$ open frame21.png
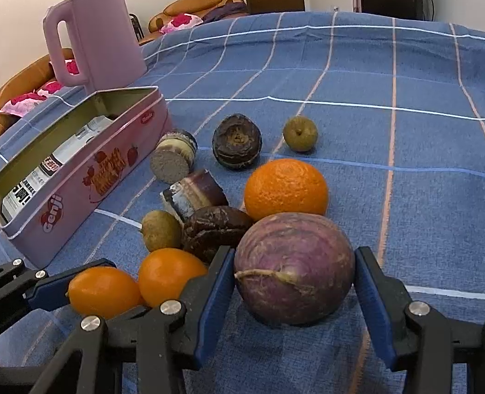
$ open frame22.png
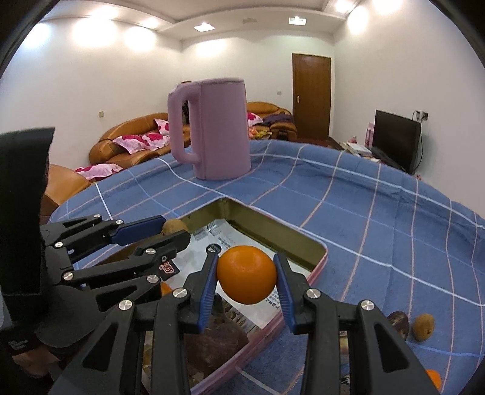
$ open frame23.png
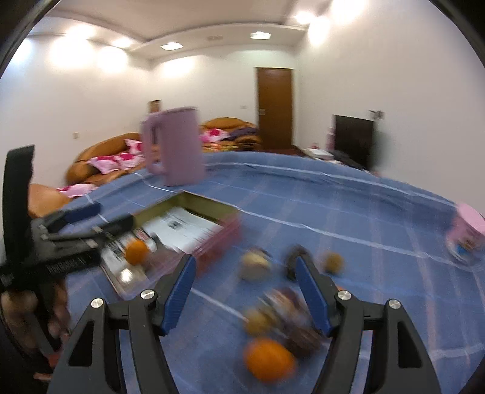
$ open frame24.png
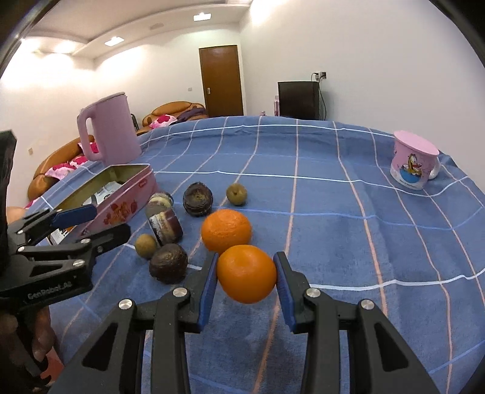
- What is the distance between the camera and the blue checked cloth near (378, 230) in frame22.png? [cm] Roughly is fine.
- 23 cm.
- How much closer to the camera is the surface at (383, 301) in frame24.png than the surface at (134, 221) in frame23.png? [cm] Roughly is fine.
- 6 cm.
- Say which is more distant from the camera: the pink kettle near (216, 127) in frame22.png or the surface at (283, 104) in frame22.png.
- The surface at (283, 104) in frame22.png.
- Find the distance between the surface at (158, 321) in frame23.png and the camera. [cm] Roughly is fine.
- 6 cm.
